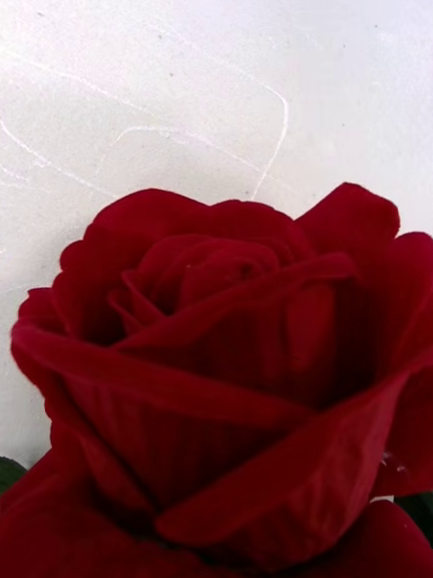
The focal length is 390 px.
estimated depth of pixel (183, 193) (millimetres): 110
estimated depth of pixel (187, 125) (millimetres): 109
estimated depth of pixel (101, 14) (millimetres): 102
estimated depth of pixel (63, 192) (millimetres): 103
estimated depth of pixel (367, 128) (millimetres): 122
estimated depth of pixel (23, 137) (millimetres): 100
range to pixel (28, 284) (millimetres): 103
